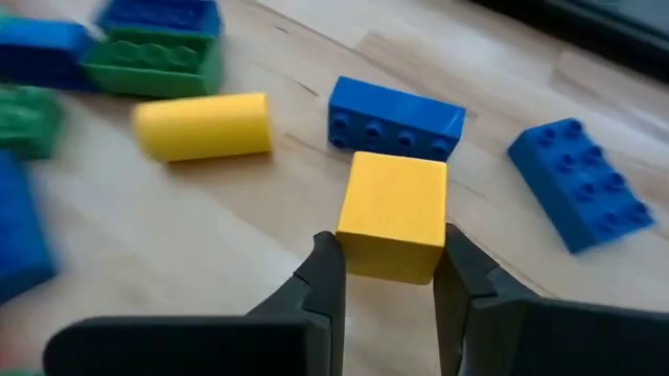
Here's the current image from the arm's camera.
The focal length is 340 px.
Which one is closer up, the yellow cylinder at <204, 124> or the yellow cube block at <392, 209>? Reply in plain English. Going with the yellow cube block.
Edge to edge, how wide is the yellow cylinder at <204, 124>, in cm? Roughly is fine. Reply in plain English. Close to 3 cm.
Check the length of the yellow cylinder at <204, 124>. Use cm. Roughly is fine. Reply in plain English. About 6 cm, I think.
